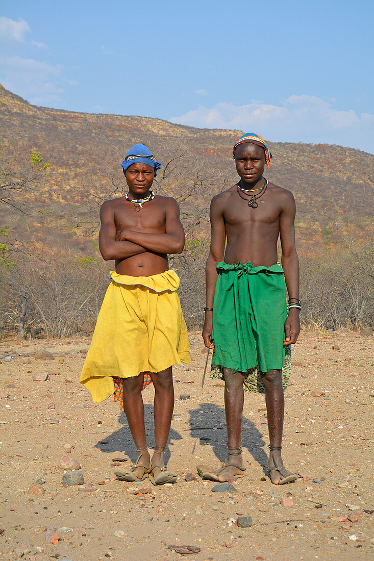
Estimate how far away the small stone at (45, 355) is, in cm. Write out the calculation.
Endpoints: (34, 354), (54, 356)
Real size ≈ 30.1 cm
Apparent size = √((54 − 34)² + (356 − 354)²) = 20 px
Focal length ≈ 500 px
Distance = focal length × real size ÷ apparent size = 500 × 30.1 ÷ 20 = 752.5 cm
